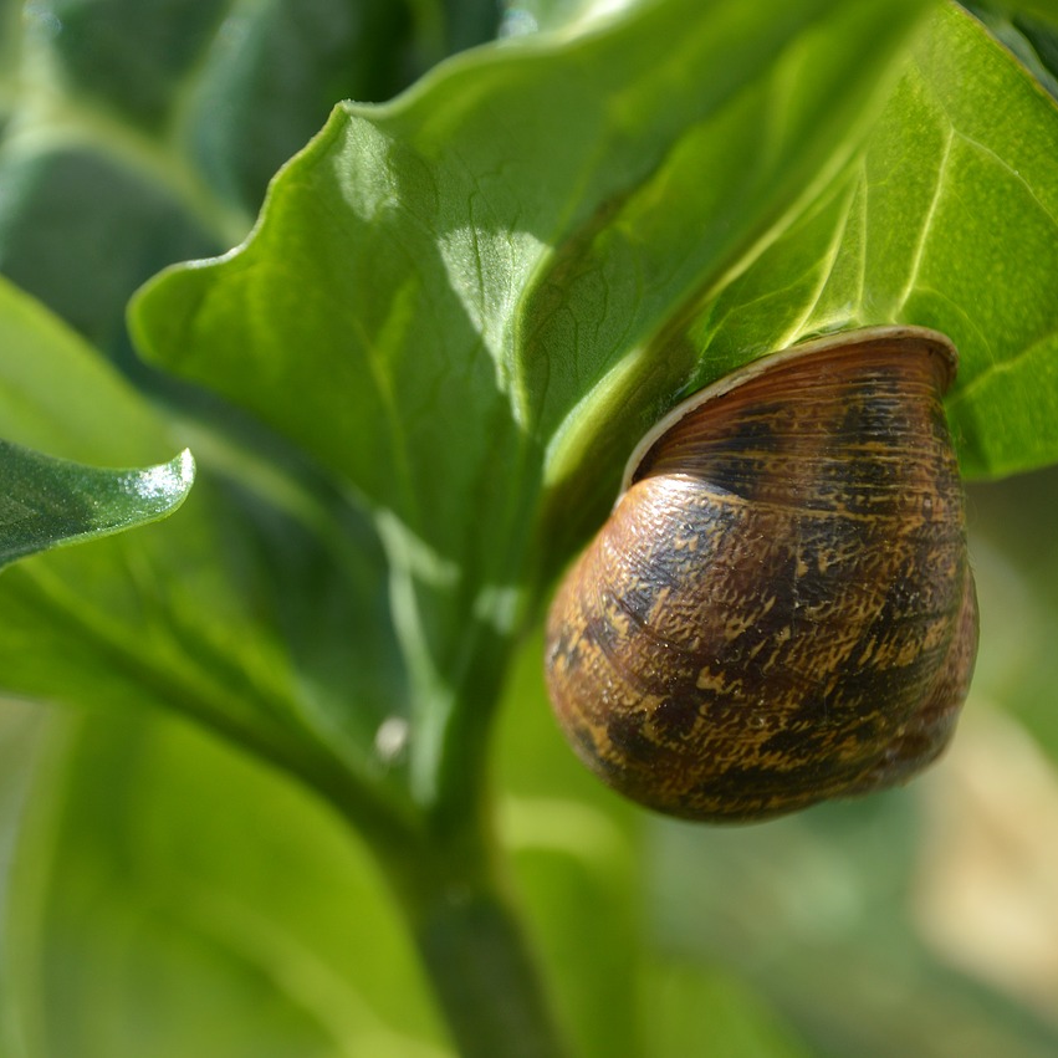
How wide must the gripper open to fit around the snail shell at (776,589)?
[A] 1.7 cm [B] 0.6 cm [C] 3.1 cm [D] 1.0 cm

[C] 3.1 cm

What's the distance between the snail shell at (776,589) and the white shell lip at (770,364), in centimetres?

1.3 cm.

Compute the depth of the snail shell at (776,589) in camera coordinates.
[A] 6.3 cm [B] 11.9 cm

[B] 11.9 cm

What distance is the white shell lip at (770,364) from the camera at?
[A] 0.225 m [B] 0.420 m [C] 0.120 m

[C] 0.120 m

